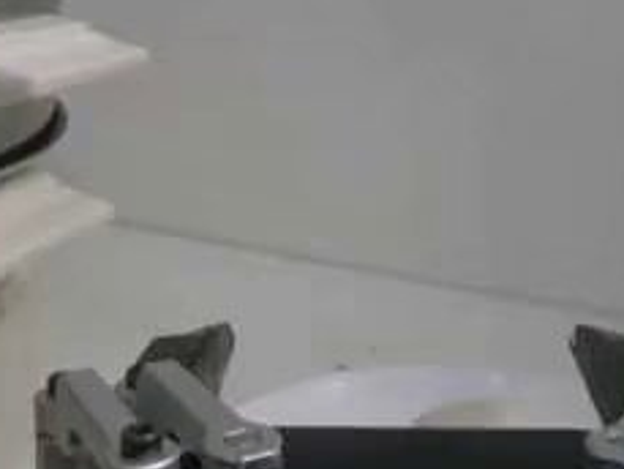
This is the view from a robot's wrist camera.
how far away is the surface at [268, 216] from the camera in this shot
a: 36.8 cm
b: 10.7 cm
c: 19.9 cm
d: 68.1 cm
d
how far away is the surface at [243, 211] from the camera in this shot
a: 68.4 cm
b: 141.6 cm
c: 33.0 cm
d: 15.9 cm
a
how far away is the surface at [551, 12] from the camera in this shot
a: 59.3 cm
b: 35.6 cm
a
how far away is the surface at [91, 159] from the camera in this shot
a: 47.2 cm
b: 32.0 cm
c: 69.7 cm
c
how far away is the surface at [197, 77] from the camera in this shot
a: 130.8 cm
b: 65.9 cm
b
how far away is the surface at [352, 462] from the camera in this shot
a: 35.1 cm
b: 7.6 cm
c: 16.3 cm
c
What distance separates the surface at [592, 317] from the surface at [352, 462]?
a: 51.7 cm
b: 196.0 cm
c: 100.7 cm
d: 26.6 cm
a
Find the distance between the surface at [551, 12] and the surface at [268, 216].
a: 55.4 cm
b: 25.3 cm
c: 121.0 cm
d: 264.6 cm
b
